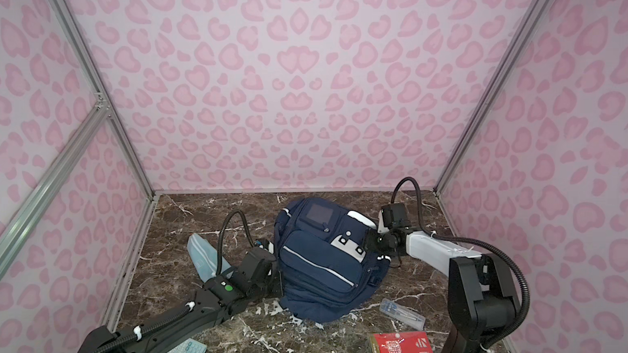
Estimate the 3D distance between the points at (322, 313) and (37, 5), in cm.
103.0
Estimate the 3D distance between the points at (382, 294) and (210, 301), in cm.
60.0
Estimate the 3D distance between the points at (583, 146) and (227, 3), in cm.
92.0
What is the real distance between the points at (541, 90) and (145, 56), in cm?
108.1
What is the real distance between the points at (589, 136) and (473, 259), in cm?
44.9
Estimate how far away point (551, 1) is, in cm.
74.5
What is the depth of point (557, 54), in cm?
74.3
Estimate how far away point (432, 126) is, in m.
1.051
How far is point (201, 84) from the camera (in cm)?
93.9
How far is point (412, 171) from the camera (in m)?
1.194
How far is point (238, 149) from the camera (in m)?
1.119
